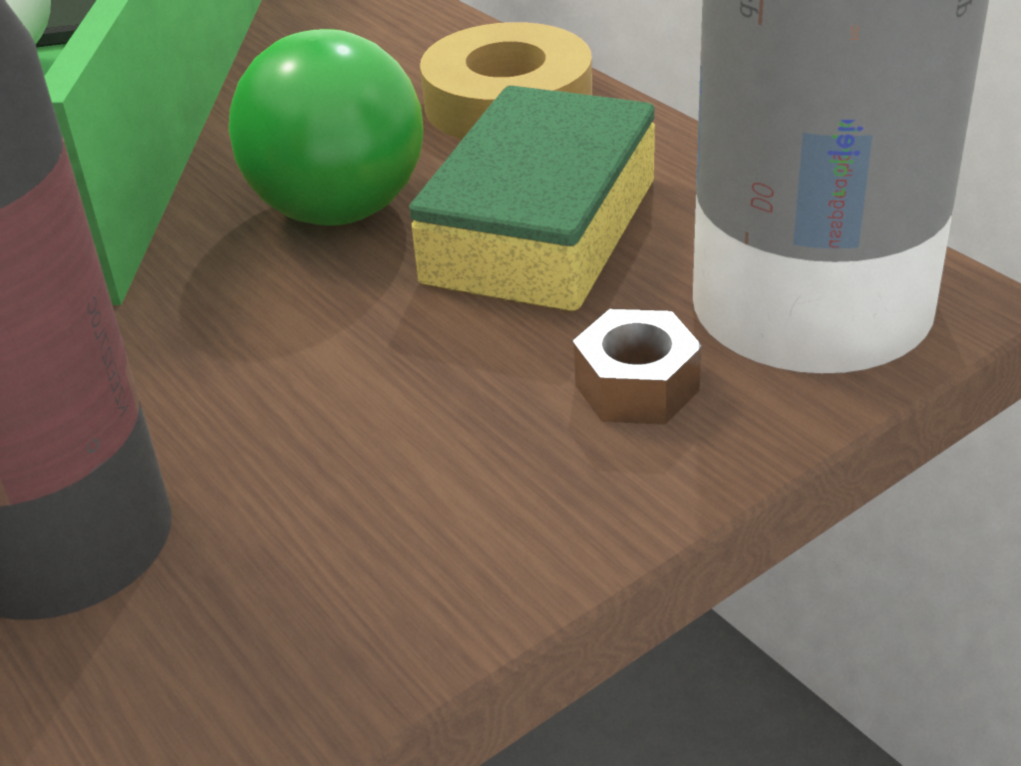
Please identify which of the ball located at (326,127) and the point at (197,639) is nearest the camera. That would be the point at (197,639).
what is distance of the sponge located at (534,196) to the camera Roughly 0.437 meters.
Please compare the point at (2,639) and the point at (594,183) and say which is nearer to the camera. The point at (2,639) is nearer the lens.
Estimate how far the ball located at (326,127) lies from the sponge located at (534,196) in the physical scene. 0.072 meters
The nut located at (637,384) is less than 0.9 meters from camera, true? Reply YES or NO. YES
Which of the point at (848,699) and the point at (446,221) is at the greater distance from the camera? The point at (848,699) is further away.
